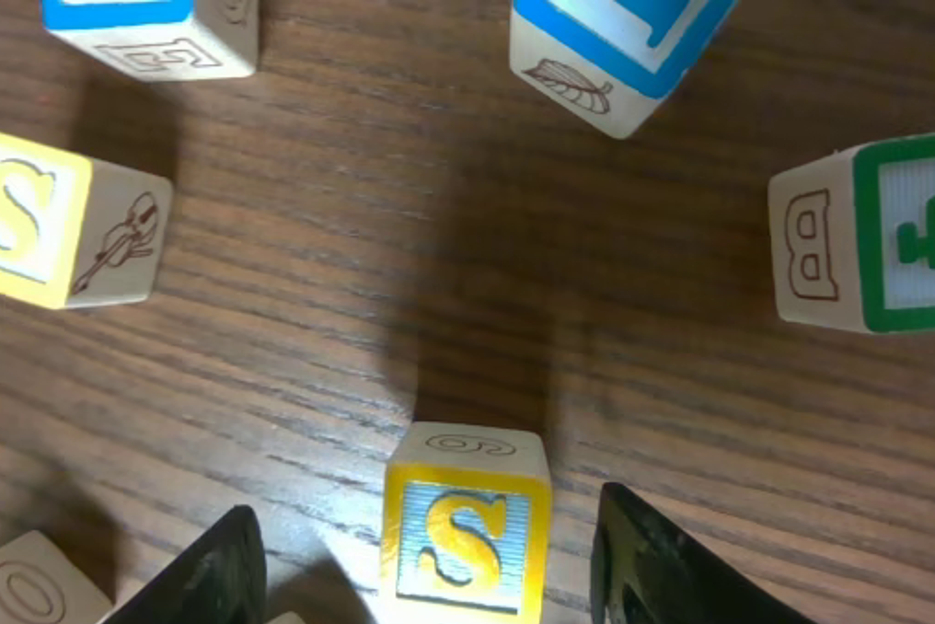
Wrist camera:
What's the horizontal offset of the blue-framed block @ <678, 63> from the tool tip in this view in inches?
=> right by 1.7 inches
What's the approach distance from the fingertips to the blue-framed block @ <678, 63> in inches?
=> roughly 1.3 inches
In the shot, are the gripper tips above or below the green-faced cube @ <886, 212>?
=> below
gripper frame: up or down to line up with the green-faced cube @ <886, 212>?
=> up
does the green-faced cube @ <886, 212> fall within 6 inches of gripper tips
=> yep
